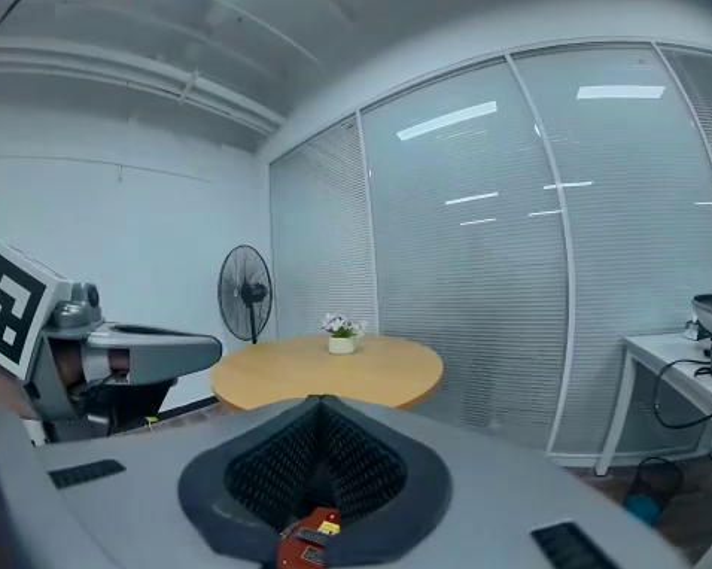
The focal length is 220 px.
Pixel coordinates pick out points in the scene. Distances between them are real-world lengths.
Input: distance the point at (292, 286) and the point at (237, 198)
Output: ~106 cm
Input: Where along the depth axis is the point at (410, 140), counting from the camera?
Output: Approximately 131 cm.
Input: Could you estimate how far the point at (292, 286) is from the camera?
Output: Maybe 193 cm.
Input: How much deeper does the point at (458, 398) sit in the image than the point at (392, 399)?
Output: That's about 64 cm.
